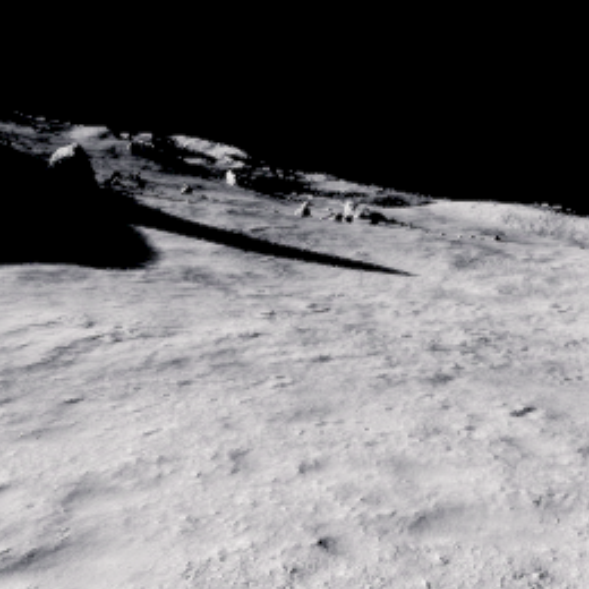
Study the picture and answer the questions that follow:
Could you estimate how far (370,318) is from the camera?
2505 centimetres

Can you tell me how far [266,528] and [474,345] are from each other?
13.9 m

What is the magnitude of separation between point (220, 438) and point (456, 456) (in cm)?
330

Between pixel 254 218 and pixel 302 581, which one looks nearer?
pixel 302 581

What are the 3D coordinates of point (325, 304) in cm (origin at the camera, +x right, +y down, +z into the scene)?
(103, 54, 2811)

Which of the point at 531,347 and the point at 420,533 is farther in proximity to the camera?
the point at 531,347

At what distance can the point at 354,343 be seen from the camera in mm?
19050

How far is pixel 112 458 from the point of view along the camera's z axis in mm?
9412

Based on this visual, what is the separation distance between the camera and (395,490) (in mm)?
8688

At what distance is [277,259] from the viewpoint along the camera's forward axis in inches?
1734

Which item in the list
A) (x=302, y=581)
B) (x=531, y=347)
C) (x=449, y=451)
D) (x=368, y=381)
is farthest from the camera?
(x=531, y=347)

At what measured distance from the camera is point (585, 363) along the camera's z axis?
18429 mm

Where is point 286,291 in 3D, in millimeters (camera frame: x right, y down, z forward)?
(-492, 21, 32150)

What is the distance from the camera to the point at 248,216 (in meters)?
59.7

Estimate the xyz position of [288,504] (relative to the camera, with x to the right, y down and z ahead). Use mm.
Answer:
(-84, 2407, 8054)

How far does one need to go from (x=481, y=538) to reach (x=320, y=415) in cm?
462

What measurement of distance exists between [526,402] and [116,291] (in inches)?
626

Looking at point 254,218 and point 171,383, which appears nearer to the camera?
point 171,383

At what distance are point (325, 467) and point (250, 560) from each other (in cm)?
281

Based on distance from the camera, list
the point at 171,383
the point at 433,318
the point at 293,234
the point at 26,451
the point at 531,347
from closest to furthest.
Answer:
the point at 26,451 < the point at 171,383 < the point at 531,347 < the point at 433,318 < the point at 293,234

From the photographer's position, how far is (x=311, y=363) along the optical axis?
16.0 meters

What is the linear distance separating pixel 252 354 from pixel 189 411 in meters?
5.08

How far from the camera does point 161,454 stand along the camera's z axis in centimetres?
962
